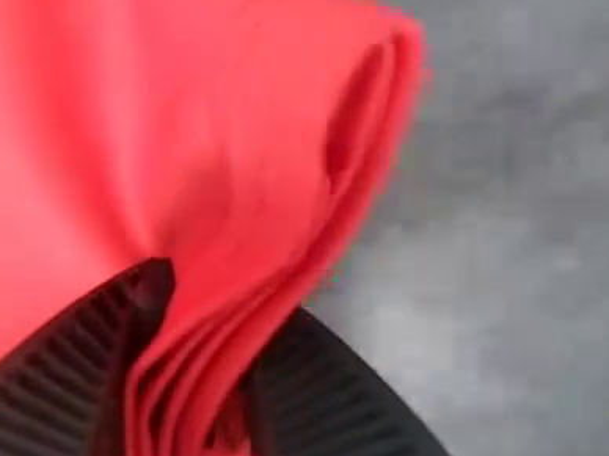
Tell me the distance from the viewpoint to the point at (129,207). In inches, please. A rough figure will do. 5 in
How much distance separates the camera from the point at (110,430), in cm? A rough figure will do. 10 cm
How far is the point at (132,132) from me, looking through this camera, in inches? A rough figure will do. 5 in
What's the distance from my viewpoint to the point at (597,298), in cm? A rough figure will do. 15 cm
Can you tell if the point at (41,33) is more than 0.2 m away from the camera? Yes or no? No
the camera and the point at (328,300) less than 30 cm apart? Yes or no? Yes
